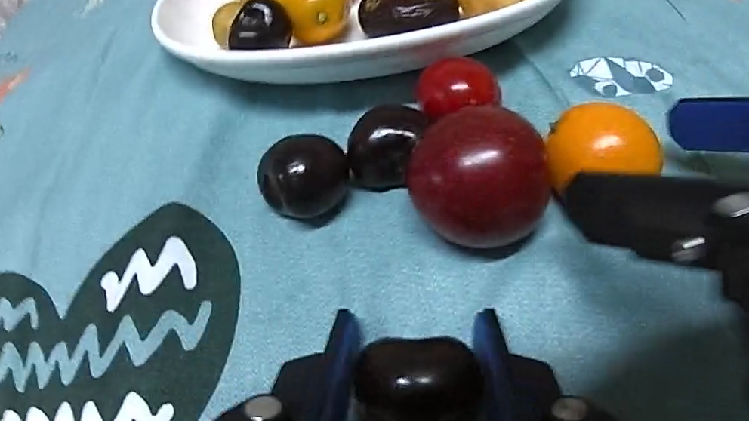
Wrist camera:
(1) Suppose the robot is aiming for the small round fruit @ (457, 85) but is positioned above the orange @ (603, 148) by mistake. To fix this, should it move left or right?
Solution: left
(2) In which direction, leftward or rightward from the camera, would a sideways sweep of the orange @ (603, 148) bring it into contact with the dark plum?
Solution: leftward
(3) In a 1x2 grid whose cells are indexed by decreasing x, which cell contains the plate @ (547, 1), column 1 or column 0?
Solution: column 0
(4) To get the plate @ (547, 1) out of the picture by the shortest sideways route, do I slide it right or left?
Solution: right
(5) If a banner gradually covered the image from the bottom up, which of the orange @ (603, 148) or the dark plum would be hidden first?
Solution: the dark plum
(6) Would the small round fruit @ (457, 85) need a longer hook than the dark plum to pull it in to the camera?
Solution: yes
